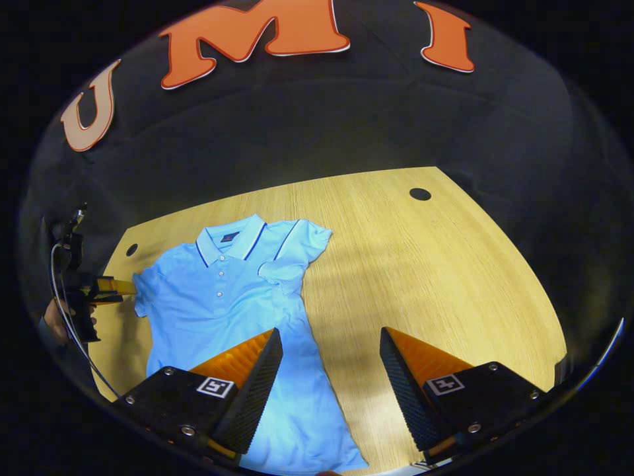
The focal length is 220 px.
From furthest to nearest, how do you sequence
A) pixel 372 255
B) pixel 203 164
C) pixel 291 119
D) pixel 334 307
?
pixel 203 164 > pixel 291 119 > pixel 372 255 > pixel 334 307

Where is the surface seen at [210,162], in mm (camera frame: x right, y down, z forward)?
(-260, -208, 439)

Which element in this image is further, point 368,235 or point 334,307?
point 368,235

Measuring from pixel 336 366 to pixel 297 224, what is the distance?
11.28 inches

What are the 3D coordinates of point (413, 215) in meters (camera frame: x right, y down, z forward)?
(0.198, -0.053, 0.404)

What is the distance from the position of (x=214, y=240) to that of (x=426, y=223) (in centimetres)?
44.6

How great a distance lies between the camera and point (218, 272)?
0.360 meters

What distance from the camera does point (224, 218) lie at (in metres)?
0.491

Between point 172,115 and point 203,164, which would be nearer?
point 172,115

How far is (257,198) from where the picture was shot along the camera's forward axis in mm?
534

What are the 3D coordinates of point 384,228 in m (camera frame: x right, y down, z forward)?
(0.129, -0.021, 0.389)

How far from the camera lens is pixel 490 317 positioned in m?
0.215

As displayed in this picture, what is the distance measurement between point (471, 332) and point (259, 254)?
0.384m

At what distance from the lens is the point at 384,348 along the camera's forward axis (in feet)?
0.394

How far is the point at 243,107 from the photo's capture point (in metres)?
0.333

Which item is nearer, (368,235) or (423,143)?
(368,235)

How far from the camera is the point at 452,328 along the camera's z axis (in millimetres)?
222

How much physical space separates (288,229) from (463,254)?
33.6 cm

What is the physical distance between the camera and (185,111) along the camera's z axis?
299mm

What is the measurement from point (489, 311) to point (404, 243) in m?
0.202

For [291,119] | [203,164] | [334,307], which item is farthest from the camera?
[203,164]

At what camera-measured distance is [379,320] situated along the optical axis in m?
0.257

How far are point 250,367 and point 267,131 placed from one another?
1.529ft
